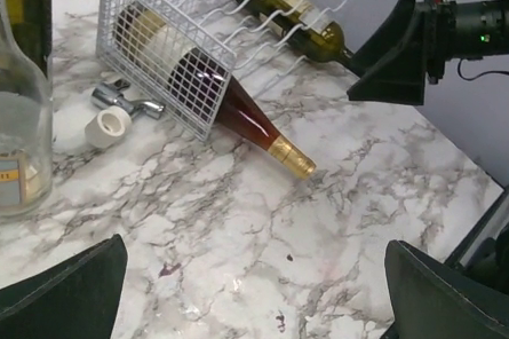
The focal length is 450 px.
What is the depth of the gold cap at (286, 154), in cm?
58.8
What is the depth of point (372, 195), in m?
0.67
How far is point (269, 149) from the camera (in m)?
0.59
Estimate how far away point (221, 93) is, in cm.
53.4
